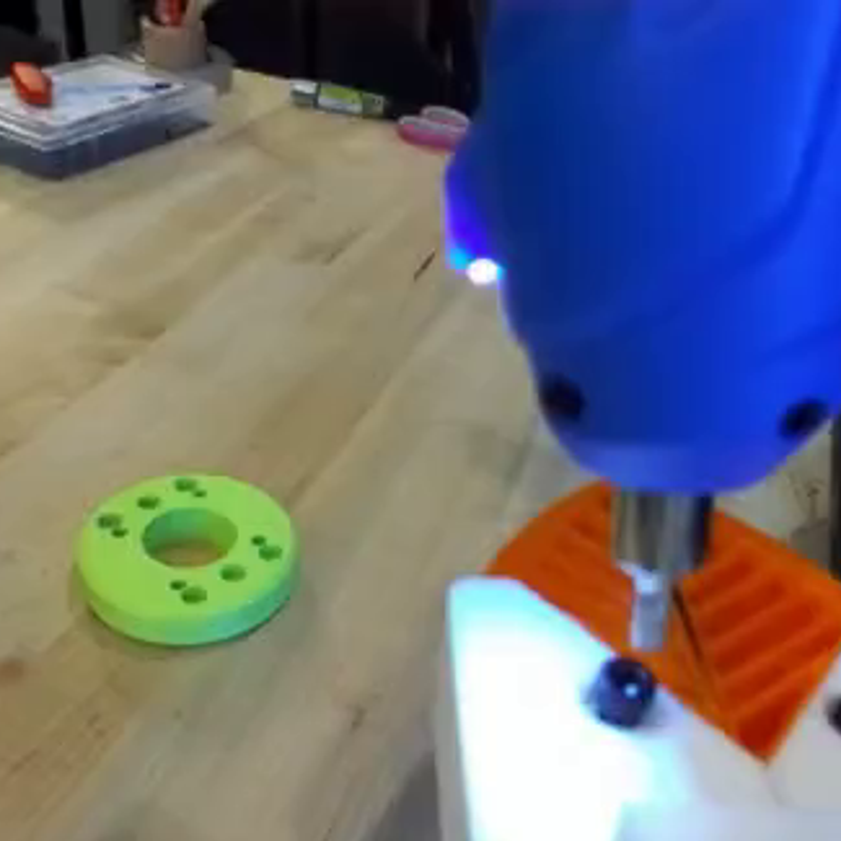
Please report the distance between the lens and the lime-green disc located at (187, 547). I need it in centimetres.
About 40.4 cm.
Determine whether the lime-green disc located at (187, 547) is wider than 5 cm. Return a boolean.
True
